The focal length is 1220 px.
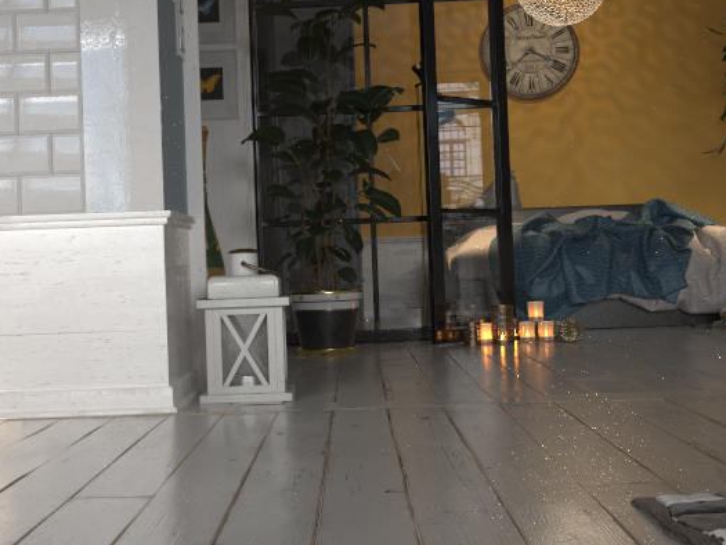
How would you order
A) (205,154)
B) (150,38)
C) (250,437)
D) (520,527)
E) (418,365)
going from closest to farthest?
(520,527) → (250,437) → (150,38) → (418,365) → (205,154)

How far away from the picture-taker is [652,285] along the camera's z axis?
22.3ft

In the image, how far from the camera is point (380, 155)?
251 inches

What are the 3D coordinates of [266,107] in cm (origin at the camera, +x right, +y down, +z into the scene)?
(-51, -87, 638)

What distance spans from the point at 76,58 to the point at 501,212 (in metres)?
3.19

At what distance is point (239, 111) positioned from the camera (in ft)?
20.4

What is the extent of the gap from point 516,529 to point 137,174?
6.55 ft

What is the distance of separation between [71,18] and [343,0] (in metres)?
2.99

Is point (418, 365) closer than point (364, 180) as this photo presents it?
Yes

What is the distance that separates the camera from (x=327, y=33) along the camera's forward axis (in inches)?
233

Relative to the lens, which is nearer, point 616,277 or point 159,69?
point 159,69

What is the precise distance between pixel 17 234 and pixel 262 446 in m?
1.19

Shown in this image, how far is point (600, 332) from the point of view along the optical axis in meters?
6.57

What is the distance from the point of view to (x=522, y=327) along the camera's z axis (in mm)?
6022

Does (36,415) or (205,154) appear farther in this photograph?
(205,154)

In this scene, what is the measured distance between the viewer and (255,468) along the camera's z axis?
2.58 metres

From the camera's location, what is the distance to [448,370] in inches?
185

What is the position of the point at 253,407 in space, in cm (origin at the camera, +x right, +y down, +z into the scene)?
(-33, 40, 365)

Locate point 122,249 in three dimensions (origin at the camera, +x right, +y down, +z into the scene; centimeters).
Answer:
(-71, -7, 360)

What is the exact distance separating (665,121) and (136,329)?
631 cm

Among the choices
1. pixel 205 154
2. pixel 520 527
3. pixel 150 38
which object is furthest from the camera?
pixel 205 154

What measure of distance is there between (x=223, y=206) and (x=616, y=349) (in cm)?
211

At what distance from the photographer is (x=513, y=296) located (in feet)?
20.9
